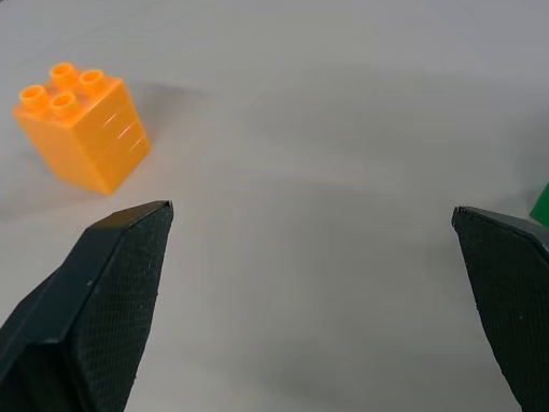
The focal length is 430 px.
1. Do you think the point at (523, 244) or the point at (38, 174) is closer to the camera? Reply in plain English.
The point at (523, 244), it seems.
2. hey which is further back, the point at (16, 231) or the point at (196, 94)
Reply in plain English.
The point at (196, 94) is farther.
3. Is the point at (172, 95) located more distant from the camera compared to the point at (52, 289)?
yes
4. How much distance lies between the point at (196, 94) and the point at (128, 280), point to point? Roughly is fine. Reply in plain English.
Best guess: 176 mm.
